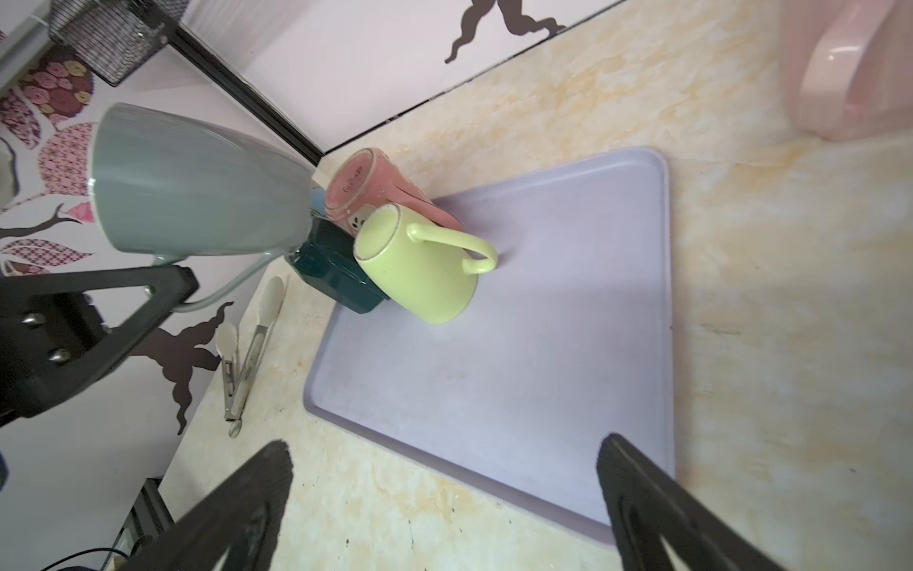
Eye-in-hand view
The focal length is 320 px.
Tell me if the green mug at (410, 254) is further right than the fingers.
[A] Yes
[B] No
B

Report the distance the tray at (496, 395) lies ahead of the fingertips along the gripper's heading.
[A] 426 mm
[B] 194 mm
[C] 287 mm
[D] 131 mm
D

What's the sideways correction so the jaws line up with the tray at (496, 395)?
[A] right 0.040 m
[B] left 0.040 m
A

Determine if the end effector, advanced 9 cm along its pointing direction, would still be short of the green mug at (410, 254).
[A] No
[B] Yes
B

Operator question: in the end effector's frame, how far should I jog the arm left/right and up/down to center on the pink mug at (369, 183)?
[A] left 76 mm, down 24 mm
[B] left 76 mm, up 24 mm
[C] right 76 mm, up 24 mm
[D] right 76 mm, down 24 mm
B

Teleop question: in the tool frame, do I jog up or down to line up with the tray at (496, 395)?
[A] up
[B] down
B

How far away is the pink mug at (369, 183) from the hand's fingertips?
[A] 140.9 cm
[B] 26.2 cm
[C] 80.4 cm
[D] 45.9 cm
B

